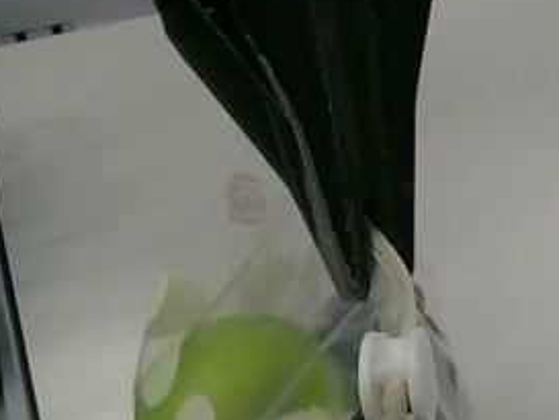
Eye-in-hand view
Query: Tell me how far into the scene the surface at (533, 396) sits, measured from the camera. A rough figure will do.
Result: 0.43 metres
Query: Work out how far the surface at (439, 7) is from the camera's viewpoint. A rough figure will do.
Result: 0.70 metres
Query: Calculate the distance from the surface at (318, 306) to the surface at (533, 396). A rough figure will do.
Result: 0.27 metres
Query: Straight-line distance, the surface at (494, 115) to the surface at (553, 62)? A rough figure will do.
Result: 0.09 metres
